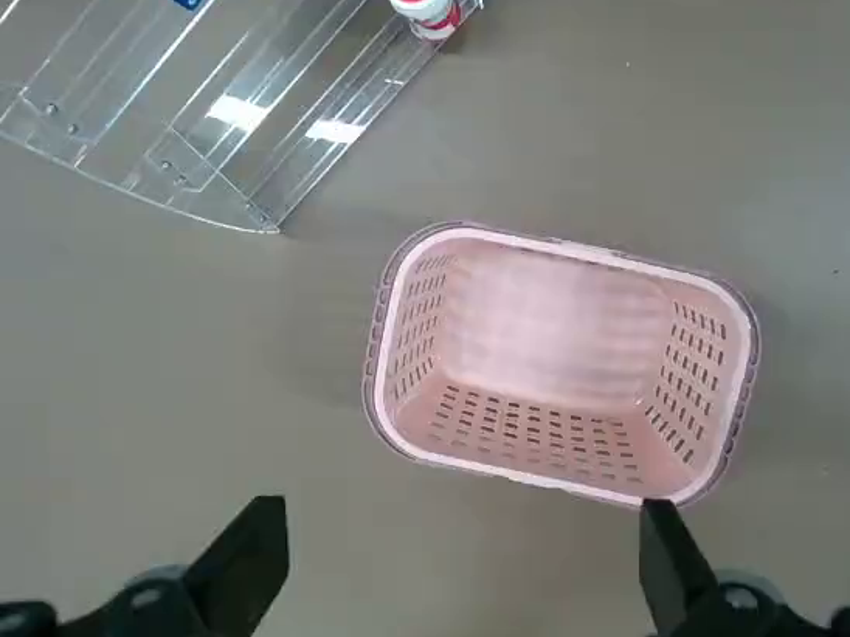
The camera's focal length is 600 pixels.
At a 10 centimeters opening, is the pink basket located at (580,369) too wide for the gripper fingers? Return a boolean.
True
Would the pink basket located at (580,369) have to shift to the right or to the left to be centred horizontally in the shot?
left
